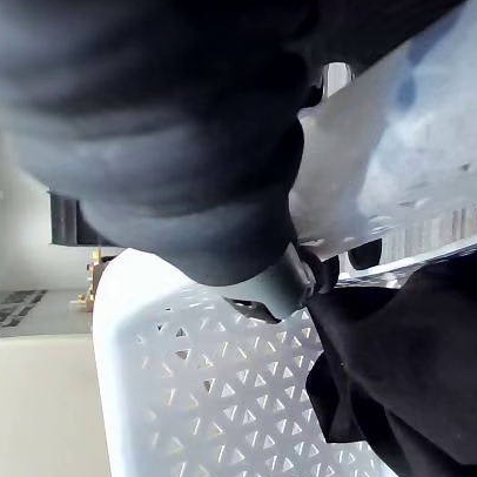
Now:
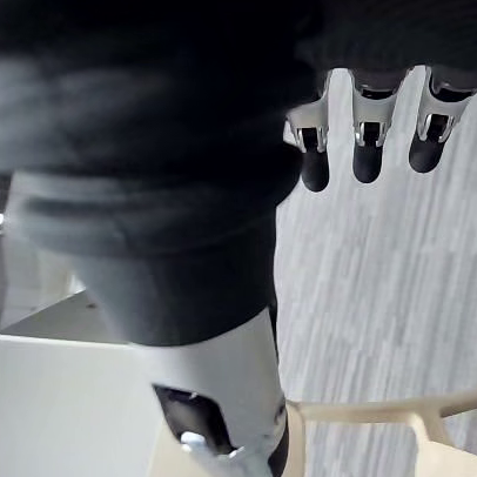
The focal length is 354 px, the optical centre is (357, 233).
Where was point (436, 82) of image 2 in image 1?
on the gripper
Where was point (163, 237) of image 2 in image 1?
on the gripper
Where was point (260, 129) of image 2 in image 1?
on the gripper
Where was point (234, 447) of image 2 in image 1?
on the gripper
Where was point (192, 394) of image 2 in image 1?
on the gripper
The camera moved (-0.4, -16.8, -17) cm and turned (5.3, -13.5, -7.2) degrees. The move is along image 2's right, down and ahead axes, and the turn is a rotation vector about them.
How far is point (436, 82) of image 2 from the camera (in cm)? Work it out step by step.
Same point in image 1: it moves with the camera, so can't triangulate
Depth by eye: about 11.2 cm
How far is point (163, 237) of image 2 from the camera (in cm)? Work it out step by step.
Same point in image 1: it moves with the camera, so can't triangulate
Depth by eye: about 4.3 cm
